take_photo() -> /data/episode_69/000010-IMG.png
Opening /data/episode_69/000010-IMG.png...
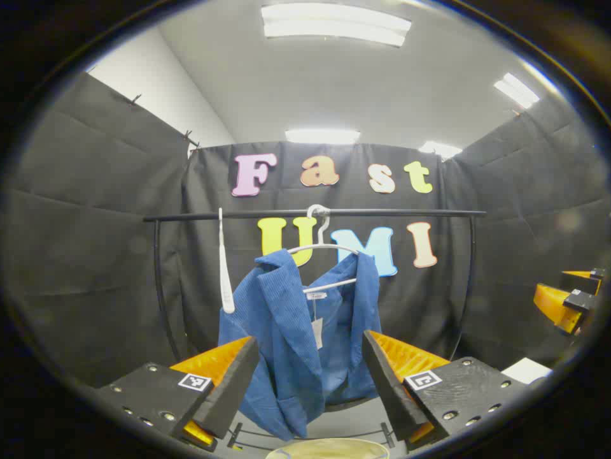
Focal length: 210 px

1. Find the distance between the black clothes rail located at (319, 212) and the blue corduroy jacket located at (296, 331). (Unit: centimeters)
28.0 cm
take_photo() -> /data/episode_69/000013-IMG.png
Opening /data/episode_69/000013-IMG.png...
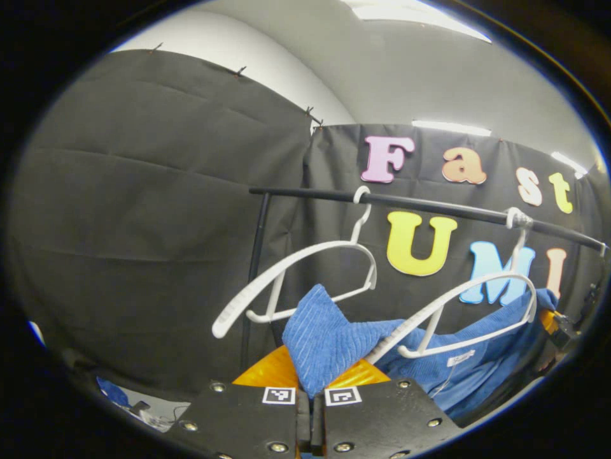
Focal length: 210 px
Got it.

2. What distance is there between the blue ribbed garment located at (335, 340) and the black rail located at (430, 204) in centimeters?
24.0 cm
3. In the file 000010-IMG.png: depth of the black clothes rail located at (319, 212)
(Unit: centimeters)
44.7 cm
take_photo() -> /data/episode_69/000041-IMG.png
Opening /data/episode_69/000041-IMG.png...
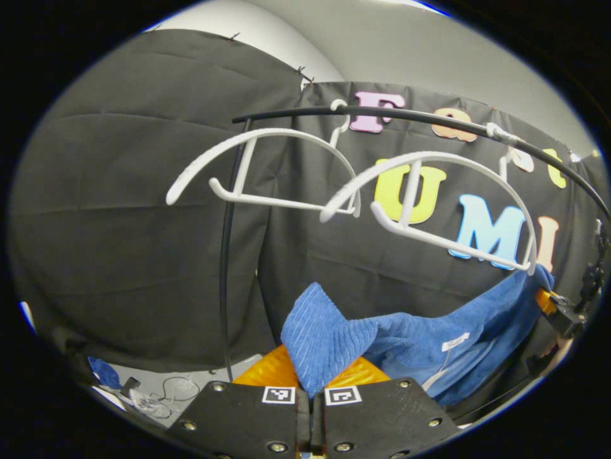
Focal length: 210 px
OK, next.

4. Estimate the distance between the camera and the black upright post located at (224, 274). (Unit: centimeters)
47.6 cm
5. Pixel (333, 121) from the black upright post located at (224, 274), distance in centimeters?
102.8 cm
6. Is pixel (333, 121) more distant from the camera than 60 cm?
yes
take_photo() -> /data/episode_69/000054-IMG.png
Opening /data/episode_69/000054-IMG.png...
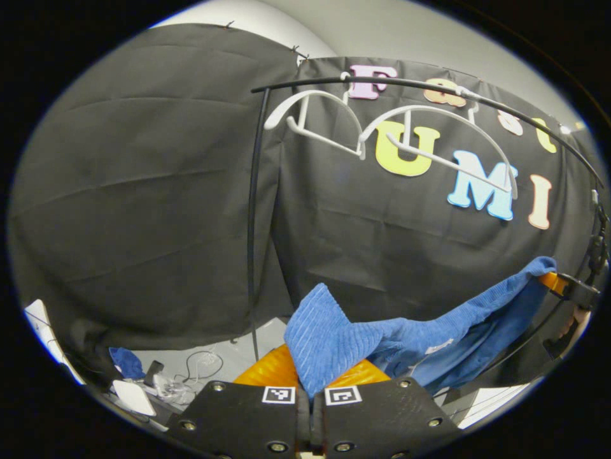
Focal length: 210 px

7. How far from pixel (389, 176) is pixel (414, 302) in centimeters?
71.2 cm
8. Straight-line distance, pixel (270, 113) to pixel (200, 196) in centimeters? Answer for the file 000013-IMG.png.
73.4 cm
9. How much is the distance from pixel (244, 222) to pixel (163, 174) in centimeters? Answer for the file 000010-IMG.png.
67.3 cm
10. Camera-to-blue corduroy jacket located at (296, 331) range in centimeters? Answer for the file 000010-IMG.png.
30.0 cm
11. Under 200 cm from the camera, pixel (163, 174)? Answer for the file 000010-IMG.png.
yes
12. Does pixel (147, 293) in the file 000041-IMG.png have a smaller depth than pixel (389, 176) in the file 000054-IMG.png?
yes
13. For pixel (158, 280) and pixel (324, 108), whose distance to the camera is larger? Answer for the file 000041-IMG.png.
pixel (158, 280)
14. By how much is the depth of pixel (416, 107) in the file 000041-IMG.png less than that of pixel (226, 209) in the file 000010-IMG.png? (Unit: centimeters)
41.7 cm
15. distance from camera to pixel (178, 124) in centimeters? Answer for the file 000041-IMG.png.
60.5 cm
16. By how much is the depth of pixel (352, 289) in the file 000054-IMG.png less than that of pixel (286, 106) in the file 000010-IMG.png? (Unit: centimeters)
140.3 cm
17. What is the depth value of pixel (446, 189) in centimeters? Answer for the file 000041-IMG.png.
71.1 cm
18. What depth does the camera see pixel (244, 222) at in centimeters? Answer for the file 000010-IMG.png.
115.0 cm
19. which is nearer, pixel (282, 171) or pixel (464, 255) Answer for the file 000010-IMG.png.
pixel (464, 255)
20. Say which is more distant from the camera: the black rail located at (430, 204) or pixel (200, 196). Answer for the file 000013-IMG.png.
pixel (200, 196)
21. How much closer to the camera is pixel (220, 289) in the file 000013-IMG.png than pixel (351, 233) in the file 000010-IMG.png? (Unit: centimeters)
26.0 cm
